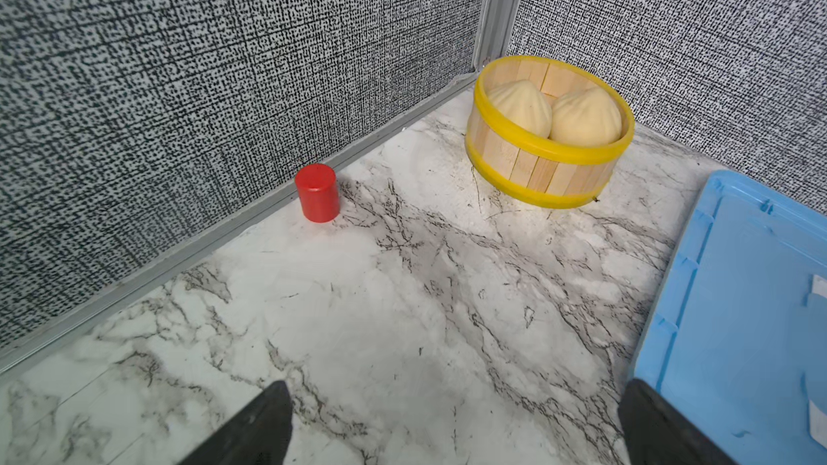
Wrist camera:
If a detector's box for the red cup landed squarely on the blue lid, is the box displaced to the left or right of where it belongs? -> right
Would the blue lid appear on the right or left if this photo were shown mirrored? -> left
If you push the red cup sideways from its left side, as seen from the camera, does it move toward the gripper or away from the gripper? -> toward the gripper
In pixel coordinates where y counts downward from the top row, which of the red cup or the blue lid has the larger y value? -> the blue lid
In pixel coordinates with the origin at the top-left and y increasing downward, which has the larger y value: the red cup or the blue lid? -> the blue lid
